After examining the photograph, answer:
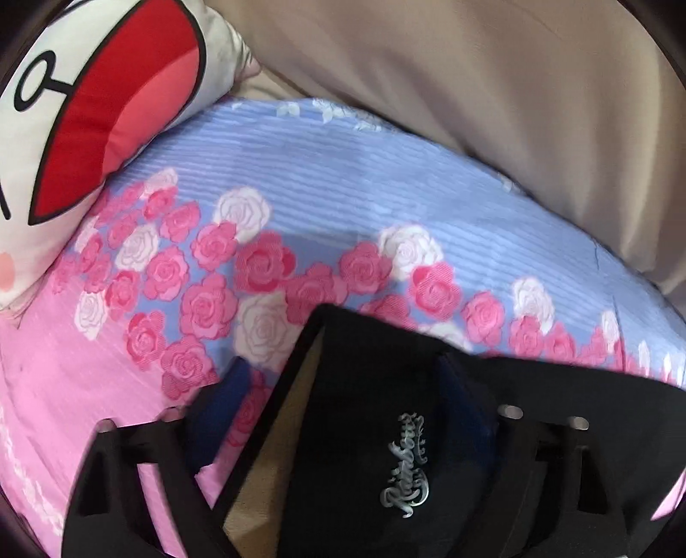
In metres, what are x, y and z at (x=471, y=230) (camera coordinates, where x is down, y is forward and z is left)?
(-0.040, 0.167, -0.088)

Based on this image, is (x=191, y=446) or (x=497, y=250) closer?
(x=191, y=446)

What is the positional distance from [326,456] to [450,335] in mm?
88

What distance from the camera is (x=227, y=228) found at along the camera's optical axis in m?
0.154

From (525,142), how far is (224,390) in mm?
237

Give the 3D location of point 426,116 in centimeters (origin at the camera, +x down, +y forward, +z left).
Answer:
(-13.7, 17.3, -6.5)

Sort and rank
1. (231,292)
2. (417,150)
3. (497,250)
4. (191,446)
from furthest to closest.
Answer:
(417,150) → (497,250) → (231,292) → (191,446)

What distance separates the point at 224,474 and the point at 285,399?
5.2cm

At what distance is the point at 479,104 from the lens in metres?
0.136

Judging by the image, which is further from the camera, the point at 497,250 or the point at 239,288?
the point at 497,250

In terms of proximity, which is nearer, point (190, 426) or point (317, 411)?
point (190, 426)

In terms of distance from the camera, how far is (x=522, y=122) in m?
0.128

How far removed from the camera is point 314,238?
154 mm

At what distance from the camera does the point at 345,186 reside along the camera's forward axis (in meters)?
0.174

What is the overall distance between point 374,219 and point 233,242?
88 millimetres

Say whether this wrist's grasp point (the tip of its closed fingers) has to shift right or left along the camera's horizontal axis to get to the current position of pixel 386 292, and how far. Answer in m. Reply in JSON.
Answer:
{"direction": "right", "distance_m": 0.023}

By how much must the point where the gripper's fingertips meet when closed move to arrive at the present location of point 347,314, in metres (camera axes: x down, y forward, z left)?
(-0.022, 0.000, -0.002)

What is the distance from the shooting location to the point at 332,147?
0.625 ft

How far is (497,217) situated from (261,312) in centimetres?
17.9

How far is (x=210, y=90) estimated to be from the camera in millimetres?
153

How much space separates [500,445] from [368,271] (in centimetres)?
11.0

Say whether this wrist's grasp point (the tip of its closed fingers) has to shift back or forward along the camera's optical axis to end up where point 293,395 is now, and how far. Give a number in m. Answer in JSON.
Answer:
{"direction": "back", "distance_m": 0.020}

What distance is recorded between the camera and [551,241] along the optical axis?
17.3 cm

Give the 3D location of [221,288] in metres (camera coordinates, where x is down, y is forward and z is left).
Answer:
(0.000, 0.136, 0.068)

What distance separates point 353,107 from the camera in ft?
0.660

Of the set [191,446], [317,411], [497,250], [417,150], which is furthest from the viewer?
[417,150]

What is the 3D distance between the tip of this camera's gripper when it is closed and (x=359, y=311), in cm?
2.5
